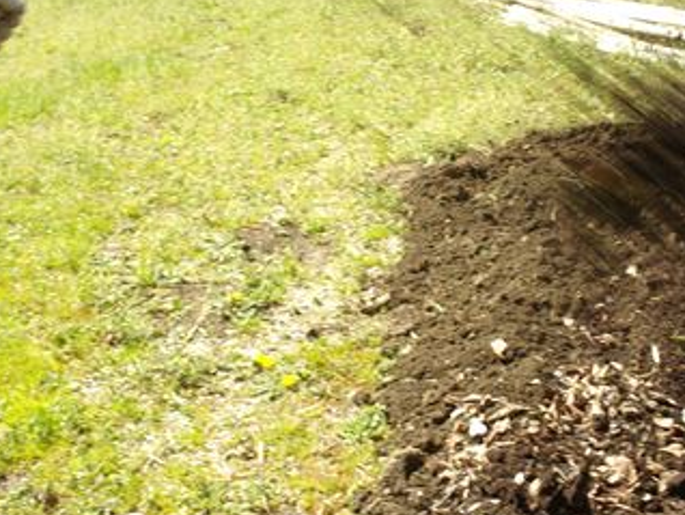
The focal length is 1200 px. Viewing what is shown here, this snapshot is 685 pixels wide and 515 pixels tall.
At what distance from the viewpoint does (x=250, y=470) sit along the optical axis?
12.1 feet

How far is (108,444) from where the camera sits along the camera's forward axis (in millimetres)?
3869

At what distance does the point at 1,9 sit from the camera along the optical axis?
9.33ft

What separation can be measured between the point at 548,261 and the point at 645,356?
29.7 inches

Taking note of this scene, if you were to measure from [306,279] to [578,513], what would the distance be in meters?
1.95

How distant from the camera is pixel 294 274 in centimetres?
491

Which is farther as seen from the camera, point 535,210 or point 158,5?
point 158,5

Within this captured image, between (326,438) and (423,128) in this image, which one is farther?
(423,128)

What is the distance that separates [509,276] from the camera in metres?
4.40

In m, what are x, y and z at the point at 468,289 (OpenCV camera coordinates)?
(0.47, 0.12, 4.45)

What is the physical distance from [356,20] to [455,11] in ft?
2.61

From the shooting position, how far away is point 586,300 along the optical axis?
4.13m

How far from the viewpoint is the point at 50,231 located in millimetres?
5582

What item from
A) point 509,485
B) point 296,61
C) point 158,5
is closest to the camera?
point 509,485

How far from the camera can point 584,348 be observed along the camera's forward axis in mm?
3849

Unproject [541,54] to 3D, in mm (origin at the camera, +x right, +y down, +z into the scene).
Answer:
(1301, -1321, 7805)

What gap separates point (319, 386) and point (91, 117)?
146 inches

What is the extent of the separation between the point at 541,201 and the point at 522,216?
12 centimetres

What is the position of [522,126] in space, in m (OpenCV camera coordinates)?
(0.95, -0.69, 6.32)

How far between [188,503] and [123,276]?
1673 millimetres

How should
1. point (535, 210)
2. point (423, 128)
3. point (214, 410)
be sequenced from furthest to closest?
point (423, 128) > point (535, 210) > point (214, 410)

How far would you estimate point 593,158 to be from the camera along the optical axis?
5.24 meters

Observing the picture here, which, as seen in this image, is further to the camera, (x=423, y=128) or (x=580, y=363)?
(x=423, y=128)
